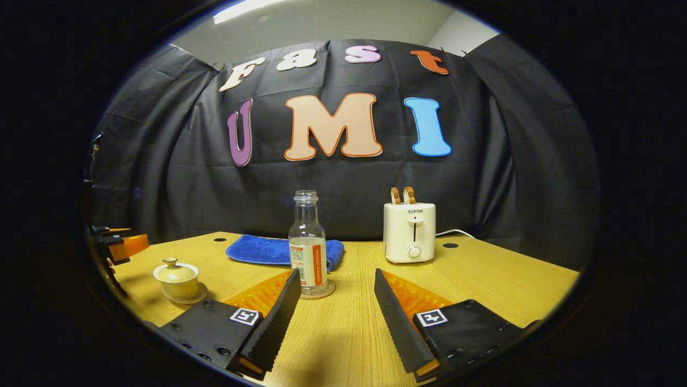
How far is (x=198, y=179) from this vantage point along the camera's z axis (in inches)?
27.10

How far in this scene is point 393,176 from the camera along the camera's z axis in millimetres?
604

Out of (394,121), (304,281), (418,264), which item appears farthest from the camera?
(394,121)

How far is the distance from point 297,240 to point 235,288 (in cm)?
18.3

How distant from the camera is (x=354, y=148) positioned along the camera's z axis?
612 mm

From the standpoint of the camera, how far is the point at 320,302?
9.11 inches

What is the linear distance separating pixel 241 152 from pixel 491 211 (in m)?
1.128

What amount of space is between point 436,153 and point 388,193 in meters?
0.260

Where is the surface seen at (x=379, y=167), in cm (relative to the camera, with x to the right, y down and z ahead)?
(13.1, -10.8, 60.8)

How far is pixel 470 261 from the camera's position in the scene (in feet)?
1.056

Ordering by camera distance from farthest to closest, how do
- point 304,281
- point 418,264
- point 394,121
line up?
1. point 394,121
2. point 418,264
3. point 304,281

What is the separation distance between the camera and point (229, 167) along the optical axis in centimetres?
67.2

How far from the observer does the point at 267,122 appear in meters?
0.648

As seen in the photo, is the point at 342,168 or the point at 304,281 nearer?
the point at 304,281

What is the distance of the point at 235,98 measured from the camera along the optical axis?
26.49 inches

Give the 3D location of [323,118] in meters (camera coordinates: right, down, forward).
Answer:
(-0.078, -0.334, 0.618)

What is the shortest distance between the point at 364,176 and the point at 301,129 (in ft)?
1.070

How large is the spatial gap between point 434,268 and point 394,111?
2.038 feet

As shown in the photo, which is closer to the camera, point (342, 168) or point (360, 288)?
point (360, 288)

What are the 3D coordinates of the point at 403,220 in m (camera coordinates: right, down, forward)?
(0.139, 0.070, 0.378)

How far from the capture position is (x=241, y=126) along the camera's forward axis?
65.6 cm

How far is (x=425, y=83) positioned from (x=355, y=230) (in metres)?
0.803

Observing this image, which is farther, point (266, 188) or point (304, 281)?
point (266, 188)
